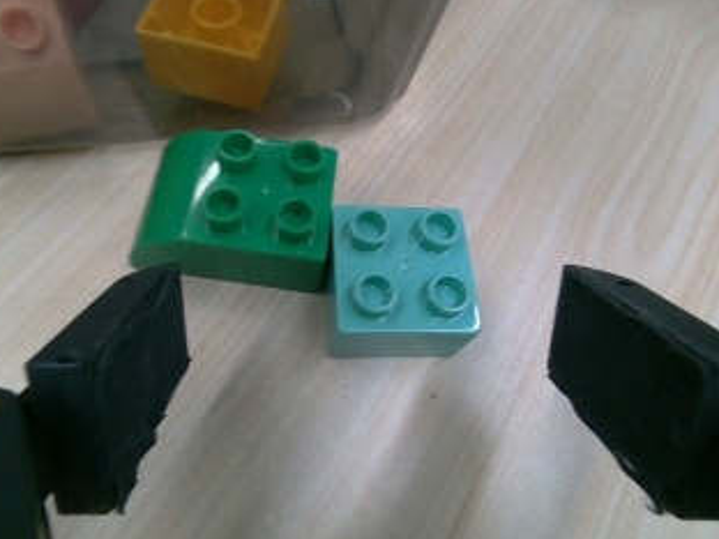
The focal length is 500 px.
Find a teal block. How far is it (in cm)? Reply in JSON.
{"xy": [404, 291], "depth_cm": 11.1}
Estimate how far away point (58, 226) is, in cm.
13.0
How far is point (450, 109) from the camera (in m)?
0.162
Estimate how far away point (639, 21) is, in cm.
19.1
